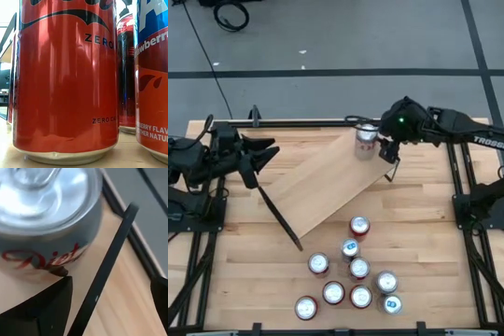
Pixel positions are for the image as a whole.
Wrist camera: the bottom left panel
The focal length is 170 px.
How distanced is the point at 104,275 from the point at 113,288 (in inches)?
7.63

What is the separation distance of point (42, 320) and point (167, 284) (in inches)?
2.50

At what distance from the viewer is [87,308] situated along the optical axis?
5.58 inches

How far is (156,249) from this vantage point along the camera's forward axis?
53.65 inches

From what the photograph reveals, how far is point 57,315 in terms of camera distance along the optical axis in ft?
0.26

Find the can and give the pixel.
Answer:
[26,210]

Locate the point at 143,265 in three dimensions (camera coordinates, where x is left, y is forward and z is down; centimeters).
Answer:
(-13.0, 36.0, 2.9)

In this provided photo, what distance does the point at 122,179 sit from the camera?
1569 millimetres

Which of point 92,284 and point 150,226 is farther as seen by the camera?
point 150,226

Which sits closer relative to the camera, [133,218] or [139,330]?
[133,218]

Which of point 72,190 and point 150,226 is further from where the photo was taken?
point 150,226

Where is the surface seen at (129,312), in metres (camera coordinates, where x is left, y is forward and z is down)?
(-0.089, 0.326, 0.119)

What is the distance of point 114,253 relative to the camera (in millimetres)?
164

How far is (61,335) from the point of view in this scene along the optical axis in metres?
0.08

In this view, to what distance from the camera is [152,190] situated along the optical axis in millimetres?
1585

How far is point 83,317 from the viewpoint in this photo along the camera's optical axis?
0.14 metres

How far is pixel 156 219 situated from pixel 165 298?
1.55 m

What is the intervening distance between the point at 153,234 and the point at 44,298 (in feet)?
4.85
